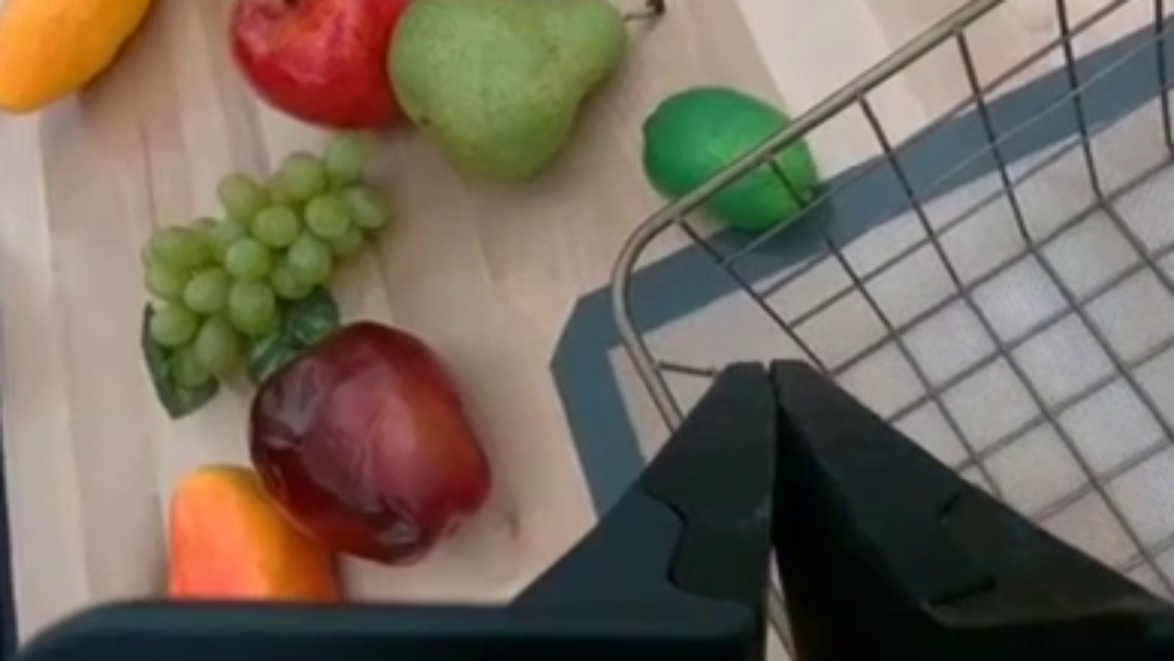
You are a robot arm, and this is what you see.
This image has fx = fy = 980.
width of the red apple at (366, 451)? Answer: About 7.1 cm
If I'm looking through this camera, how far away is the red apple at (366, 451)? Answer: About 33.7 cm
